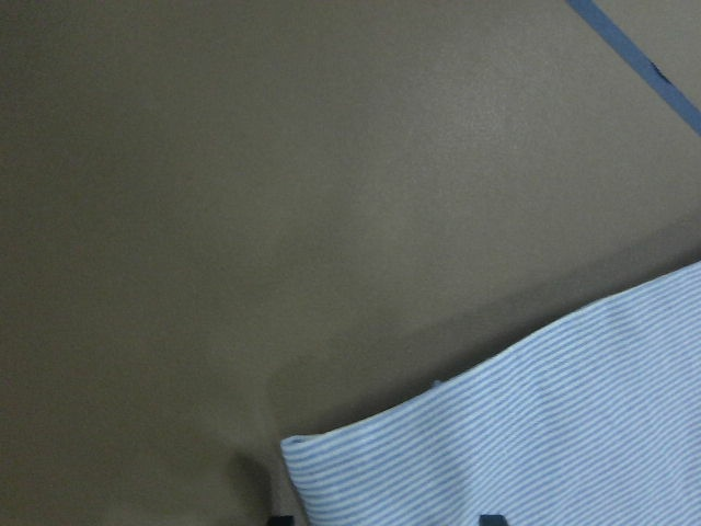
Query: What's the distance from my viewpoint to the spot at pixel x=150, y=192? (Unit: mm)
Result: Around 143 millimetres
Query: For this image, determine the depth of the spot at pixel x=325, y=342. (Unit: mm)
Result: Around 163 millimetres
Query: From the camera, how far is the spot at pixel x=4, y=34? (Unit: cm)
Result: Around 13.0 centimetres
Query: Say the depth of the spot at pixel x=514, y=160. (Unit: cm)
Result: Around 19.3 centimetres
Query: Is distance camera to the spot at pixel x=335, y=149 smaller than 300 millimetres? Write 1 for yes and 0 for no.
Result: 1
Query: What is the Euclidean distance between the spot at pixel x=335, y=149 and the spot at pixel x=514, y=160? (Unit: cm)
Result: Around 7.2 centimetres
